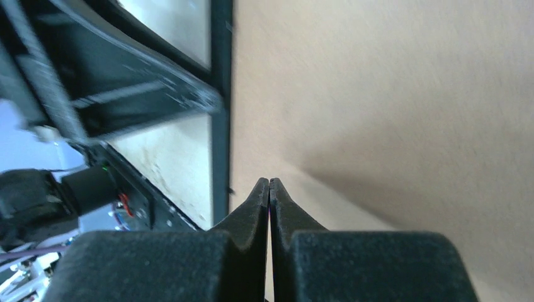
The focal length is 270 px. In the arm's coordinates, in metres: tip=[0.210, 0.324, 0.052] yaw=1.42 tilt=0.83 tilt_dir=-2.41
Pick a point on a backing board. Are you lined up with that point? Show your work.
Backing board: pixel (391, 113)
Where the gripper would land if it went straight down: (291, 170)
Error right in the image ≈ 0.050 m
Error up in the image ≈ 0.042 m
Image right, in the arm's axes = (cos(yaw), sin(yaw)) = (cos(1.42), sin(1.42)) = (0.150, 0.989)
Image up, in the arm's axes = (-sin(yaw), cos(yaw)) = (-0.989, 0.150)
Move = error right × image right + error up × image up = 0.050 × (0.150, 0.989) + 0.042 × (-0.989, 0.150) = (-0.034, 0.056) m
Target = tip + move = (0.210, 0.324) + (-0.034, 0.056) = (0.176, 0.380) m
Distance to move = √((-0.034)² + 0.056²) = 0.066 m
Lined up (within 0.02 m)? 0.066 ≥ 0.02, so no
